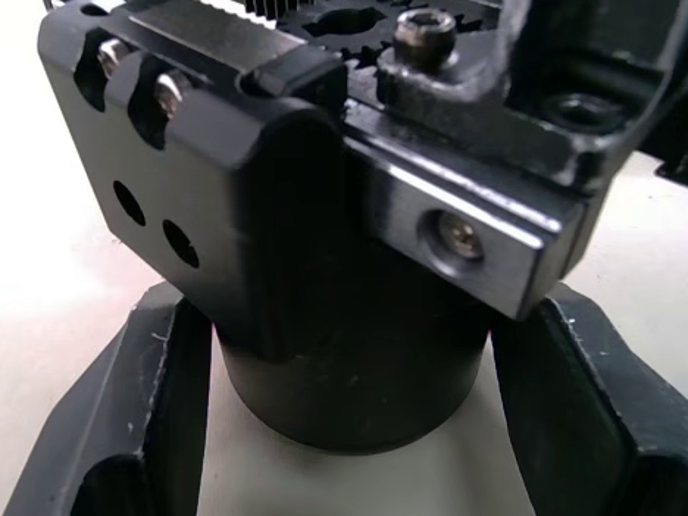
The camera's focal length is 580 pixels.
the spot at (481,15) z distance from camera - 7 cm.
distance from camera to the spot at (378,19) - 7 cm.
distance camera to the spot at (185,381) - 7 cm.
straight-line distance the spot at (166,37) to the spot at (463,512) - 8 cm.
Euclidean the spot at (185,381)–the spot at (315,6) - 5 cm.
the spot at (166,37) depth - 6 cm.
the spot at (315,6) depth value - 7 cm.
